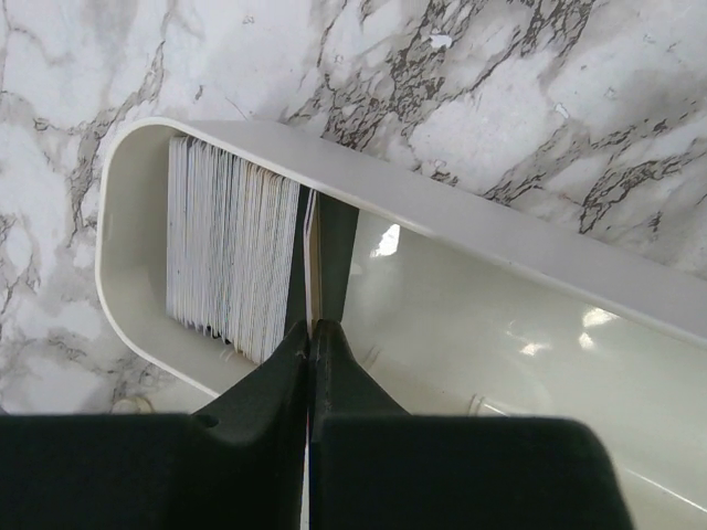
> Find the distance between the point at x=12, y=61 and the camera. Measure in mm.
293
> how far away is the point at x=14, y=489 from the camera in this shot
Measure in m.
0.030
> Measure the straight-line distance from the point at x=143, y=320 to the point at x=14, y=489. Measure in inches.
7.8
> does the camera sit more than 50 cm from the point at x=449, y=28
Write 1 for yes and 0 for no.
0
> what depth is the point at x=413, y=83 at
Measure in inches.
8.2
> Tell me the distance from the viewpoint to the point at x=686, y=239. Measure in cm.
18.7
